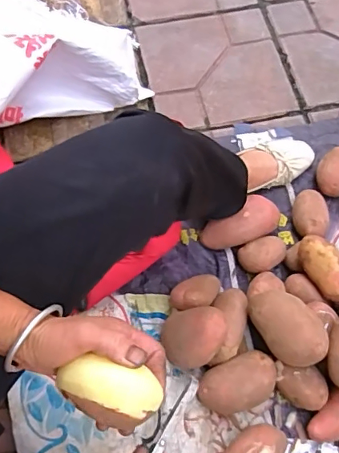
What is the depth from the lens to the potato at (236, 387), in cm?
72.5
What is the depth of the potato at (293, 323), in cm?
72.0
